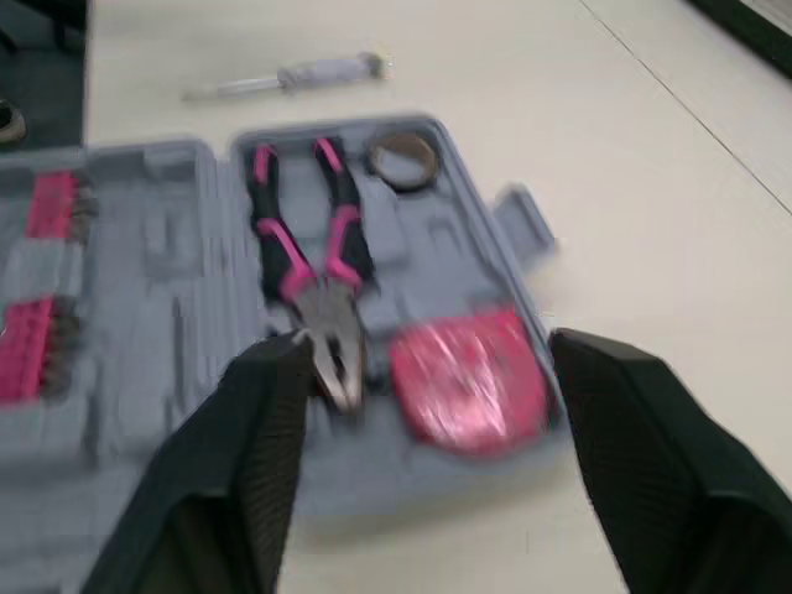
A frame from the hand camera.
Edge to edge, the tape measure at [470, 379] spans 5.7 cm.
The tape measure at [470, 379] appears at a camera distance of 18.5 cm.
